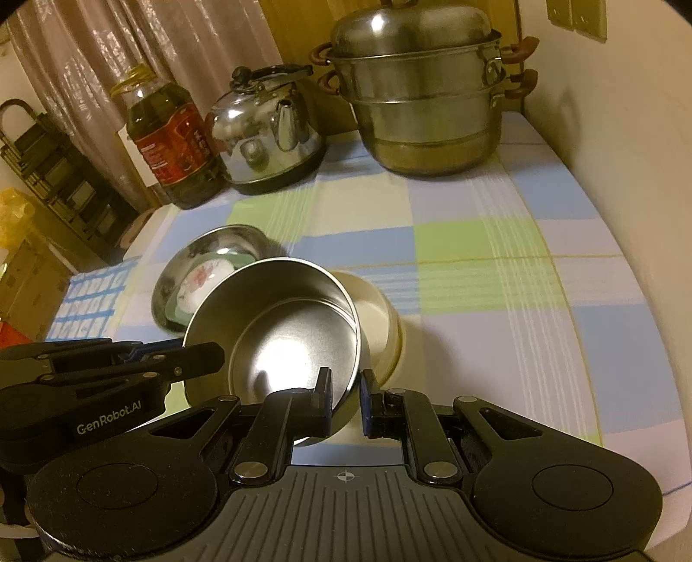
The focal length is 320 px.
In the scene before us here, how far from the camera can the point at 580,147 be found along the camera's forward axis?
1.244 feet

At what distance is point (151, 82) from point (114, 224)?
198.3 centimetres

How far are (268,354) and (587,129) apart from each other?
535 mm

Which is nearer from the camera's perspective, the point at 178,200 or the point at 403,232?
the point at 403,232

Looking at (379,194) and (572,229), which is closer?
(572,229)

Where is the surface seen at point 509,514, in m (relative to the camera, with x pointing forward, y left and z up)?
(0.041, -0.028, -0.037)

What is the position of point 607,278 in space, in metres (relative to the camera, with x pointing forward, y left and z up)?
(0.300, -0.325, 0.025)

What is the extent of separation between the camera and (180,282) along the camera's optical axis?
48.6cm

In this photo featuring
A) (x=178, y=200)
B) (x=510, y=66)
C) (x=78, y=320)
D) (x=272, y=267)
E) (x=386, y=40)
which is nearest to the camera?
(x=272, y=267)

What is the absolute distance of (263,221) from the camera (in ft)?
1.802

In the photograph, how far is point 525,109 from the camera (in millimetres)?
547

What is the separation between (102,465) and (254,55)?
5.597 feet

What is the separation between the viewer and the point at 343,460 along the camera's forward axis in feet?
0.919

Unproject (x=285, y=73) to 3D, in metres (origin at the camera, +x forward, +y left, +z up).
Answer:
(0.498, 0.110, 0.427)

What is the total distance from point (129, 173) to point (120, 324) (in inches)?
72.49

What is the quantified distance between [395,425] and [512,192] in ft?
1.502

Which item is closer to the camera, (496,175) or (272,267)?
(272,267)

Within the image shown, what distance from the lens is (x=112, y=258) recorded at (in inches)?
70.70

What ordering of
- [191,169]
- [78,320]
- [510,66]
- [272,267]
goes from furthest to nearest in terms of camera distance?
[78,320], [191,169], [510,66], [272,267]

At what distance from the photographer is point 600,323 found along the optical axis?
0.903ft

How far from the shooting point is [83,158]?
1.577 metres

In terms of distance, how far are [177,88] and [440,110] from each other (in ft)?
1.682

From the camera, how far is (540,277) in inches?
13.12
